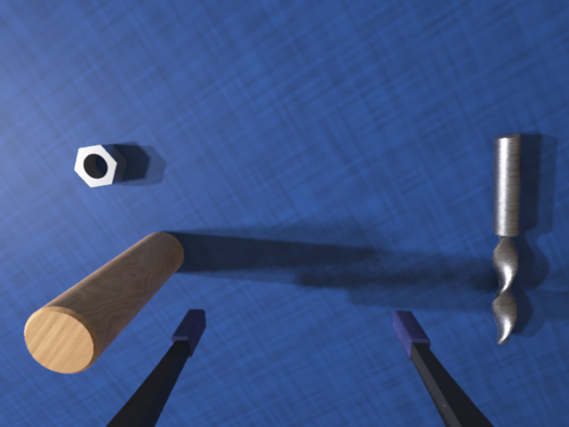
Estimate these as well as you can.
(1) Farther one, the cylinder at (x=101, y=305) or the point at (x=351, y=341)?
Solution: point at (x=351, y=341)
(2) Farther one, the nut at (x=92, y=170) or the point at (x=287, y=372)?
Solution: point at (x=287, y=372)
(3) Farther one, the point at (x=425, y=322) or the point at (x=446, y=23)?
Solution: point at (x=425, y=322)
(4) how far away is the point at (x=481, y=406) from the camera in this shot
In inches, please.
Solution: 7.7
